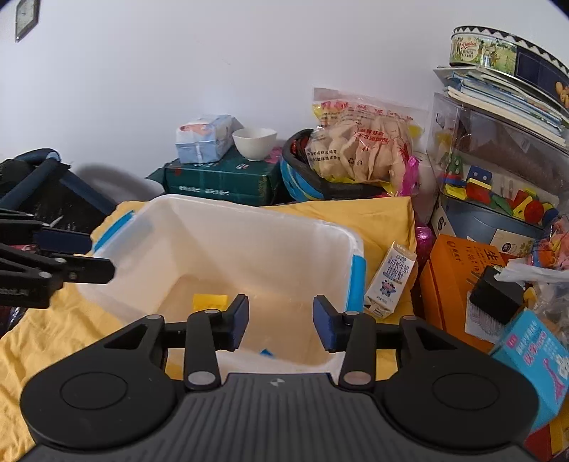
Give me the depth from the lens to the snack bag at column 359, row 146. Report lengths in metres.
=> Depth: 0.46 metres.
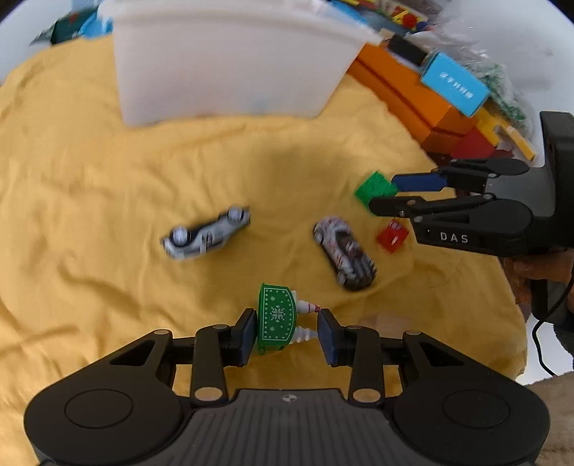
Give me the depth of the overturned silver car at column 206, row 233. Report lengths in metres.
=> Depth: 0.16 metres.
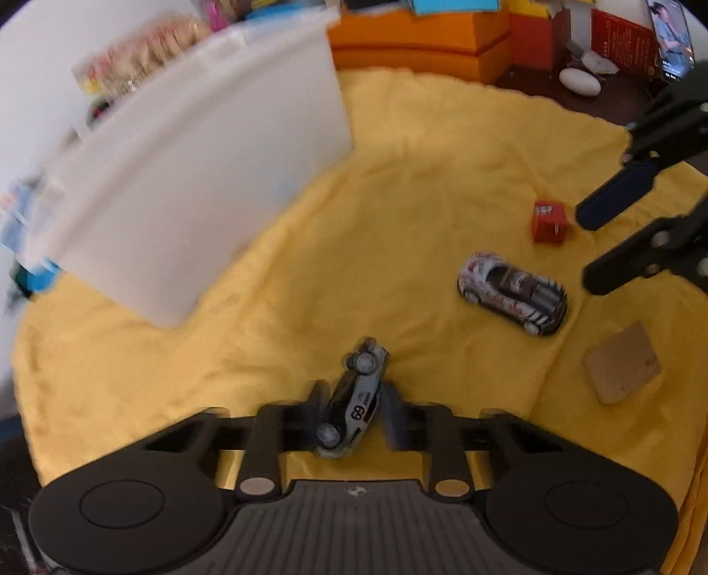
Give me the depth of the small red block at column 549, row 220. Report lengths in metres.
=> Depth: 0.17 metres.
